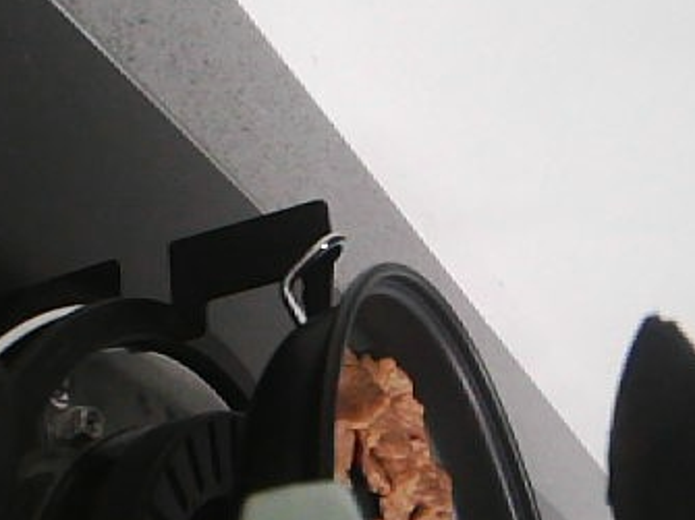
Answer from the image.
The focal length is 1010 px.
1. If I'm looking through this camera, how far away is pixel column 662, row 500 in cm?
9.9 centimetres
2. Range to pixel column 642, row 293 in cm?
66.6 centimetres
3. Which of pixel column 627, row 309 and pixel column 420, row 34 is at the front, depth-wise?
pixel column 420, row 34
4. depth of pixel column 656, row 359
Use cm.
10.5 centimetres
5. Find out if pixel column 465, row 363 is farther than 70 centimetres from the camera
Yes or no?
no
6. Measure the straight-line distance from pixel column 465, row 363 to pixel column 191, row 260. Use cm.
8.6 centimetres
